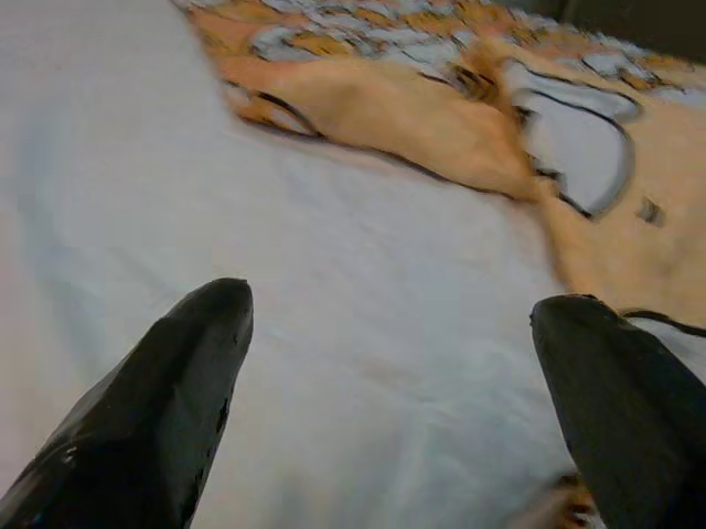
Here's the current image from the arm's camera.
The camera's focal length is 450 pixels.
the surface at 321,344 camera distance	241 mm.
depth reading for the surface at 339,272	280 mm.
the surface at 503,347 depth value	269 mm.
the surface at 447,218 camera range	333 mm.
